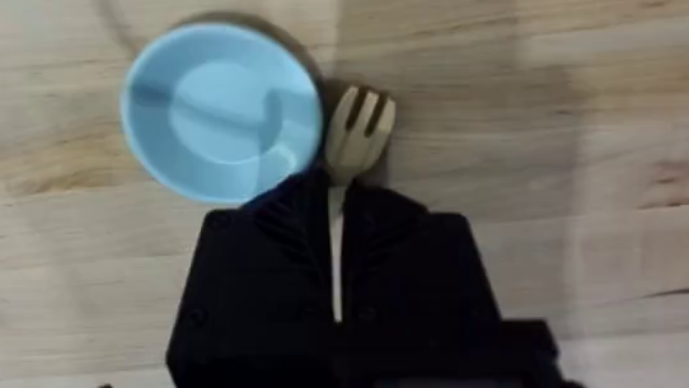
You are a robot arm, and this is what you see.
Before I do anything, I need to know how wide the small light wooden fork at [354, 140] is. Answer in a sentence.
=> Edge to edge, the small light wooden fork at [354, 140] spans 26 millimeters.
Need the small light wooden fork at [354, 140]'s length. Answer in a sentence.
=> In the real world, the longest dimension of the small light wooden fork at [354, 140] is about 44 millimeters.
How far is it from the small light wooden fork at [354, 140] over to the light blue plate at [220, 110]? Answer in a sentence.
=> The distance from the small light wooden fork at [354, 140] to the light blue plate at [220, 110] is 57 millimeters.
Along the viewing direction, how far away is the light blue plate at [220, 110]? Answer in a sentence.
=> Measured from the camera, the light blue plate at [220, 110] is 191 millimeters away.
